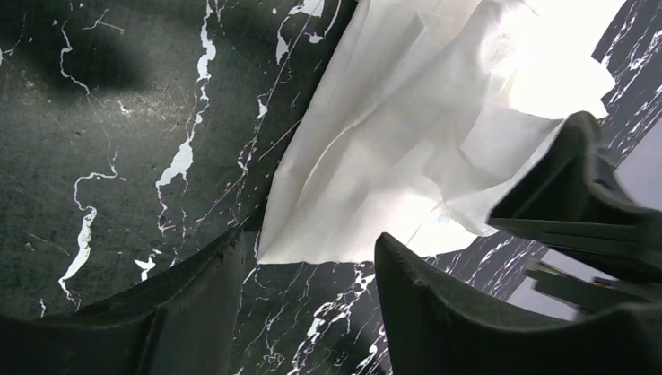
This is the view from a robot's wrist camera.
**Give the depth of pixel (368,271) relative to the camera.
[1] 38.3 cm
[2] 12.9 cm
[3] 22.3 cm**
[1] 38.3 cm

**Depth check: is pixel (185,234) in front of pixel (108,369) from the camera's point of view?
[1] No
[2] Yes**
[1] No

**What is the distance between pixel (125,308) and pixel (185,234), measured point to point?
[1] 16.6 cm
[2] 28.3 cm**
[1] 16.6 cm

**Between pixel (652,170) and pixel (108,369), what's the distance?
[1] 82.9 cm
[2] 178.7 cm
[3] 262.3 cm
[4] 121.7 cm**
[1] 82.9 cm

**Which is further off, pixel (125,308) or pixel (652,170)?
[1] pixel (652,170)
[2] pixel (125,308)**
[1] pixel (652,170)

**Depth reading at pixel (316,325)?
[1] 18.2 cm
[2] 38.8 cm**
[2] 38.8 cm

